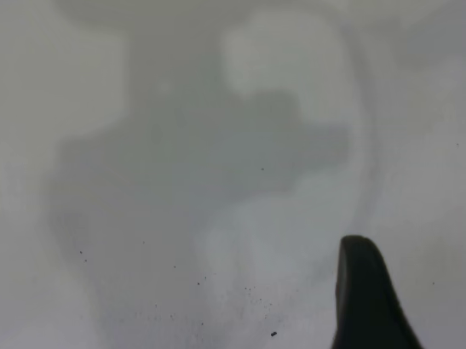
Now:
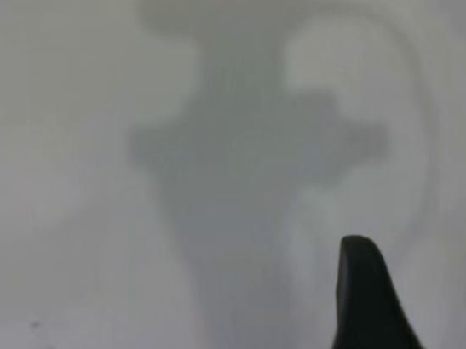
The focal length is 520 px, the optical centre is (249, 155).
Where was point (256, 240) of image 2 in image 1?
[167, 284]
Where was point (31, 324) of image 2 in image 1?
out of view
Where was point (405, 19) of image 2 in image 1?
[323, 40]
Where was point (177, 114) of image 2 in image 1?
[69, 146]
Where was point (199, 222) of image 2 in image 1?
[99, 268]
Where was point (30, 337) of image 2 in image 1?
out of view
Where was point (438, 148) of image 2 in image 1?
[360, 177]
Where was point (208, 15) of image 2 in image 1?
[102, 33]
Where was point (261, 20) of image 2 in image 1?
[165, 39]
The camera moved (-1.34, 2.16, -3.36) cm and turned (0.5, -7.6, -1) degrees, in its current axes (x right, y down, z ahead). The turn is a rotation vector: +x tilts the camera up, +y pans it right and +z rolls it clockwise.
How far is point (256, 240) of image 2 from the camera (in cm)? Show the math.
In image 1: (167, 284)
Lens distortion: small
Without the rotation = (167, 284) rotated by (-0.5, 7.6, 1) degrees = (234, 286)
Shift in y = 286 - 240 = 46 px
Pixels from centre = 286 - 155 = 131 px
Depth = (focal length × move down - pixels from centre × move ahead) / shift = (520 × 2.16 - 131 × (-3.36)) / 46 = (1123.2 - (-440.16)) / 46 = 1563.36 / 46 = 34.0 cm
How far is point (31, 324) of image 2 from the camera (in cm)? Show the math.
In image 1: out of view, so can't triangulate
Depth by eye ≈ 35.2 cm
